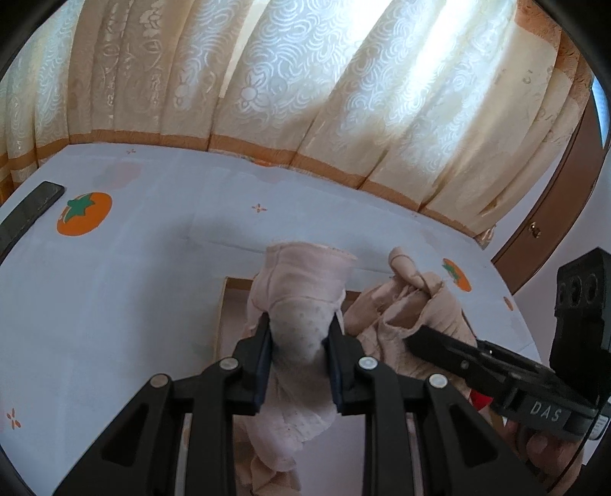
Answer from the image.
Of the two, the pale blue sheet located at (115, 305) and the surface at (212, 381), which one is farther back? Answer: Probably the pale blue sheet located at (115, 305).
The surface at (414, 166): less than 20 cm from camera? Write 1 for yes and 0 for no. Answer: 0
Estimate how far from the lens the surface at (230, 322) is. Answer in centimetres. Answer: It's roughly 17.3 cm from the lens.
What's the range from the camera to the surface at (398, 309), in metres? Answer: 0.128 m.
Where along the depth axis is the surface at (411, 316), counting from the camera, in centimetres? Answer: I'd say 12.6 cm.
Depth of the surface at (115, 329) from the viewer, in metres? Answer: I'd estimate 0.133 m.
